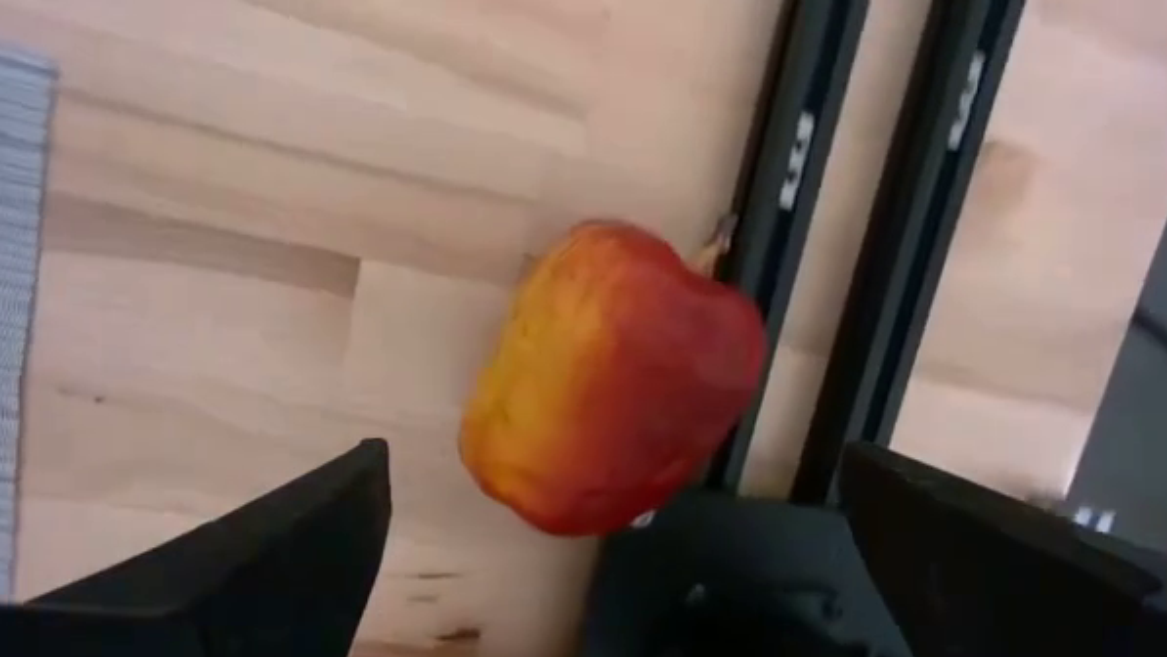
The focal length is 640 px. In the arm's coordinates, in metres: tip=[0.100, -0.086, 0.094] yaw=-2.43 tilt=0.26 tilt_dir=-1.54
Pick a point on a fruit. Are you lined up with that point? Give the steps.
Fruit: pixel (616, 388)
Where the gripper would land: (584, 405)
Gap right in the image ≈ 0.007 m
Gap up in the image ≈ 0.004 m
Image right, in the arm's axes = (cos(yaw), sin(yaw)) = (cos(-2.43), sin(-2.43)) = (-0.757, -0.653)
Image up, in the arm's axes = (-sin(yaw), cos(yaw)) = (0.653, -0.757)
Move = gap right × image right + gap up × image up = 0.007 × (-0.757, -0.653) + 0.004 × (0.653, -0.757) = (-0.003, -0.008) m
Goal = tip + move = (0.100, -0.086) + (-0.003, -0.008) = (0.097, -0.094) m
Distance to move = √((-0.003)² + (-0.008)²) = 0.009 m
Lined up (within 0.02 m)? 0.009 < 0.02, so yes
